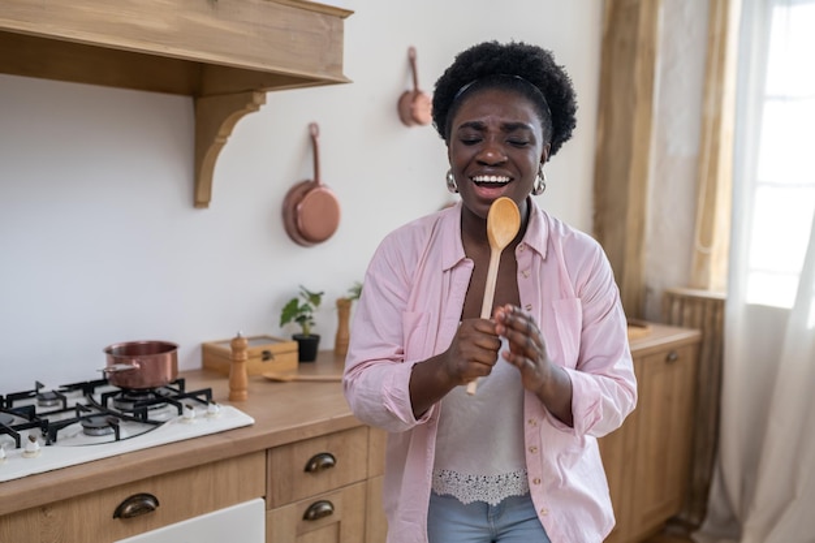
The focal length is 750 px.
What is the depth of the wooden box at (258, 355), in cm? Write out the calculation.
Opposite edges: (201, 358), (298, 354)
True size ≈ 26.5 cm
Size in the image = √((298 - 201)² + (358 - 354)²) = 97 px
Distance = focal length × true size / size in the image = 750 × 26.5 / 97 = 204.9 cm
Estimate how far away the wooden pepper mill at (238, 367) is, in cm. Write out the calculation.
Opposite edges: (238, 333), (238, 402)
True size ≈ 16.4 cm
Size in the image = 402 - 333 = 69 px
Distance = focal length × true size / size in the image = 750 × 16.4 / 69 = 178.3 cm
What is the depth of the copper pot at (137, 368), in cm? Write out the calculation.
Opposite edges: (104, 370), (178, 370)
True size ≈ 16.3 cm
Size in the image = 178 - 104 = 74 px
Distance = focal length × true size / size in the image = 750 × 16.3 / 74 = 165.2 cm
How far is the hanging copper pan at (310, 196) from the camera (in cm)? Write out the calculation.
Opposite edges: (308, 126), (336, 230)
True size ≈ 32.6 cm
Size in the image = √((336 - 308)² + (230 - 126)²) = 108 px
Distance = focal length × true size / size in the image = 750 × 32.6 / 108 = 226.4 cm
